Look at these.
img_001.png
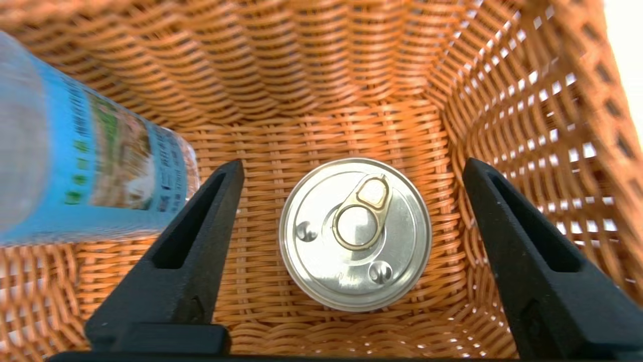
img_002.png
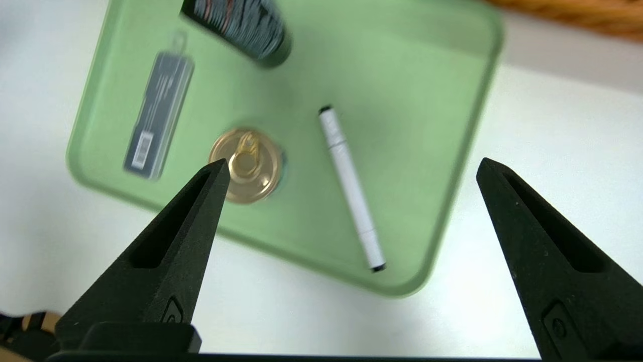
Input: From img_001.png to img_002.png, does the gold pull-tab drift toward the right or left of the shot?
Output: left
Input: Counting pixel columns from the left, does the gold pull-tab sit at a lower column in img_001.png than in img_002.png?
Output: no
